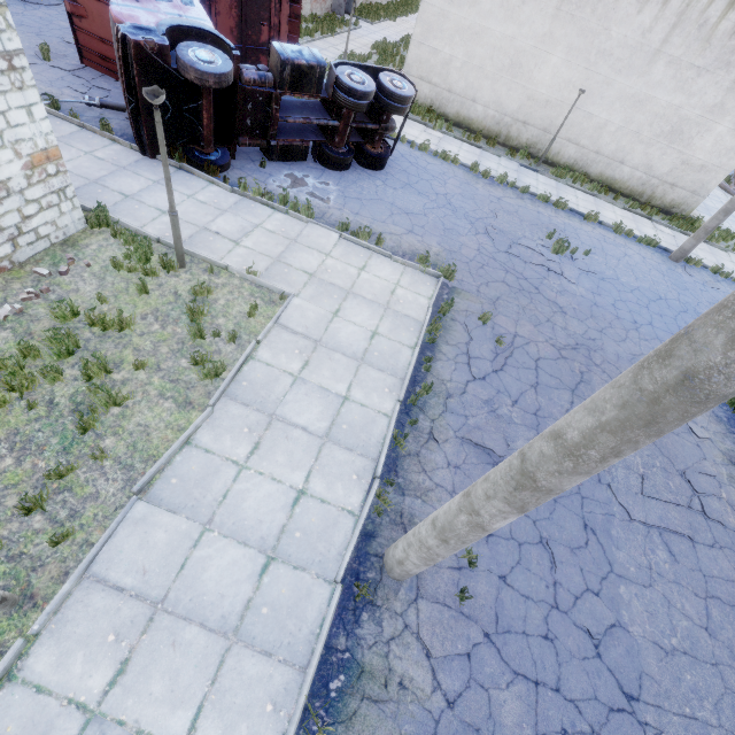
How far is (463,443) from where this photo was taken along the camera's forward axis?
718 cm

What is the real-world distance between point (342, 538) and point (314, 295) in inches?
211

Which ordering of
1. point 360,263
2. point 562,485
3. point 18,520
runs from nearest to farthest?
point 562,485 < point 18,520 < point 360,263

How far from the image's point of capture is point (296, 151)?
1219 centimetres

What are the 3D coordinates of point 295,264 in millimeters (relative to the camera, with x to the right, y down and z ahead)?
(-1799, -2576, 9211)

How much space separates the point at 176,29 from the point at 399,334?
362 inches

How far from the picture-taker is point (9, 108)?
597cm

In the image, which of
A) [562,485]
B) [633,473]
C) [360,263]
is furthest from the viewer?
[360,263]

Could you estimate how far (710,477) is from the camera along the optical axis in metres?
8.33

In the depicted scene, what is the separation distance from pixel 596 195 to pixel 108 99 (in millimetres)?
20681

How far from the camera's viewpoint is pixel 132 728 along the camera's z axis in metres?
3.88

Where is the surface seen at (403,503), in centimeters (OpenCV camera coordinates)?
(60, 227, 614)

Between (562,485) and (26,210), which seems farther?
(26,210)

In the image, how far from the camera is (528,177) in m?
17.5

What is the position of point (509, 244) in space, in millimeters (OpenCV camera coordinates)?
(4945, -4304, 12812)

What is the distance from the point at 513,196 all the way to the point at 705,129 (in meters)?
9.80

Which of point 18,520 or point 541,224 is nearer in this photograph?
point 18,520

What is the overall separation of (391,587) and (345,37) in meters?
33.1

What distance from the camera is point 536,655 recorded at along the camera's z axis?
17.3ft

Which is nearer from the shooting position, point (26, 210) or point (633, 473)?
point (26, 210)

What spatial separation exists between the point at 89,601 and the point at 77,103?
13998 millimetres

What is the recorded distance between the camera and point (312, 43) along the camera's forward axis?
22469mm

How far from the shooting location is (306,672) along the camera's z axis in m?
4.51
